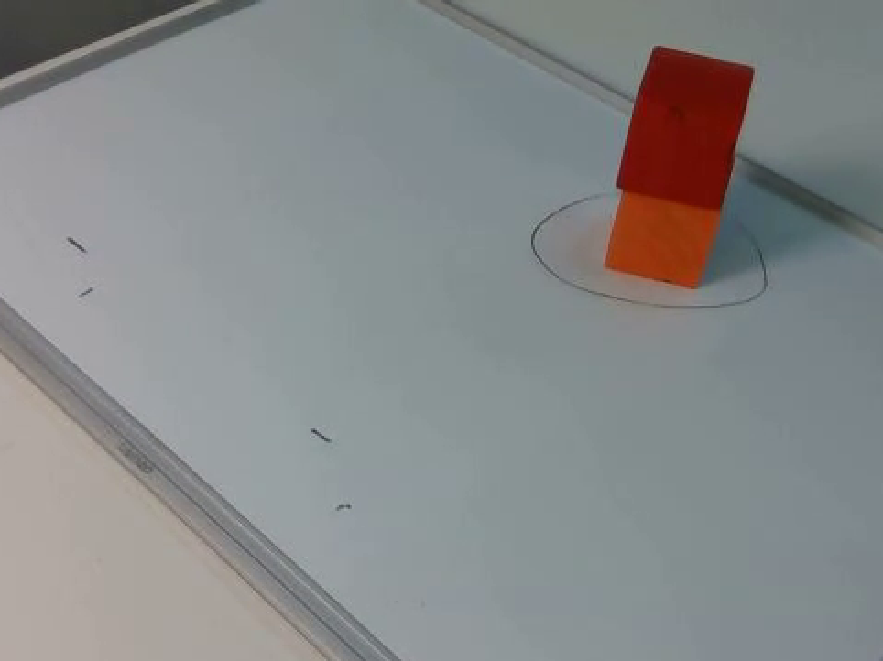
The red cube is at a depth of 516 millimeters.
Taking its longest dimension, the red cube measures about 67 millimeters.
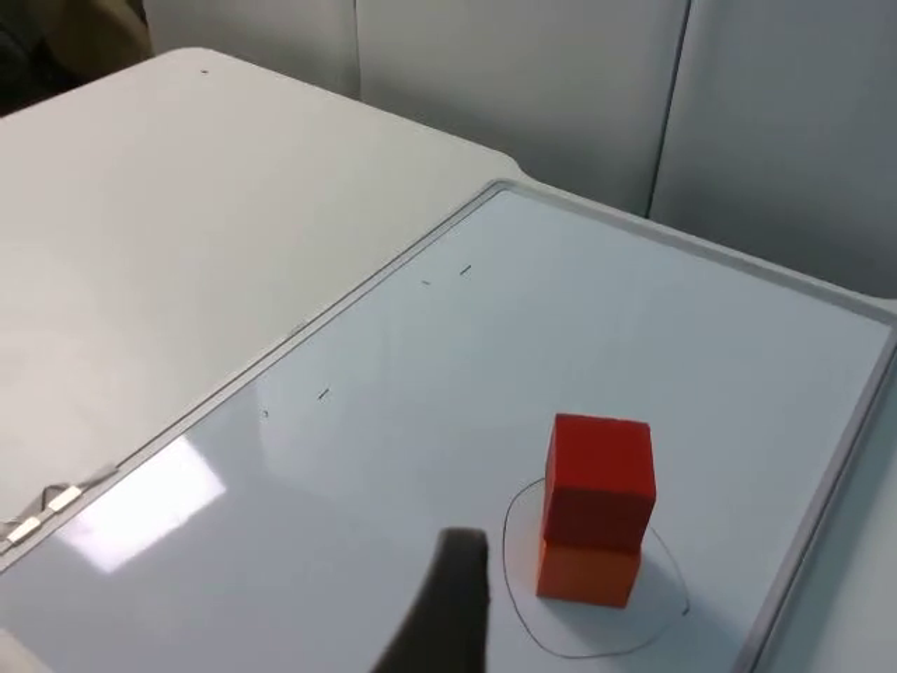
The red cube is at a depth of 419 millimeters.
